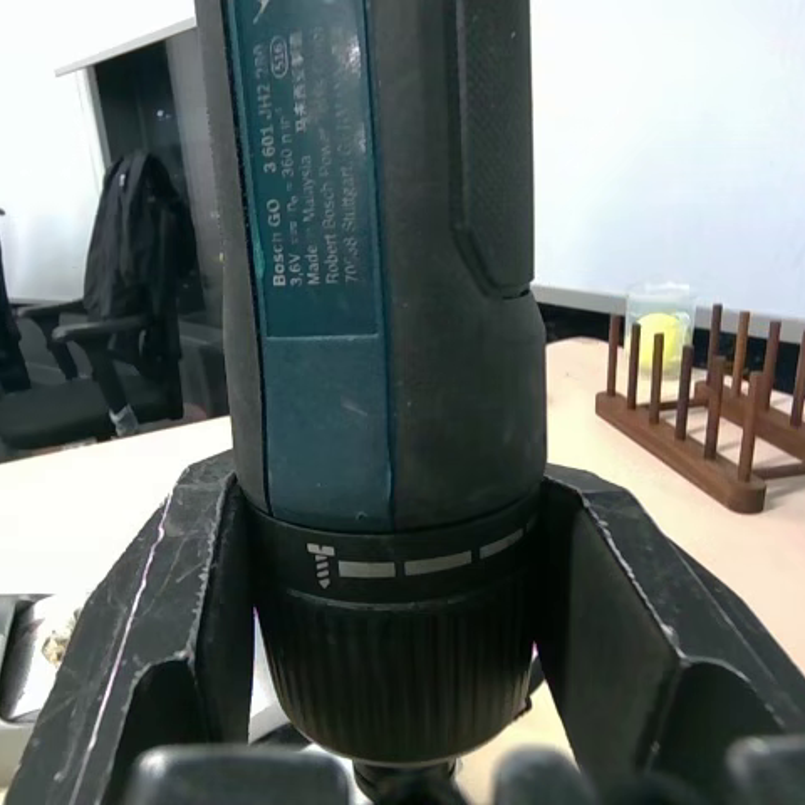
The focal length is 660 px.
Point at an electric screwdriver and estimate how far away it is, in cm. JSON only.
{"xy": [371, 118], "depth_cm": 6.3}
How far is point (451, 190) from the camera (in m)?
0.064
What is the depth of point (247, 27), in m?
0.065
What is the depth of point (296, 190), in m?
0.066
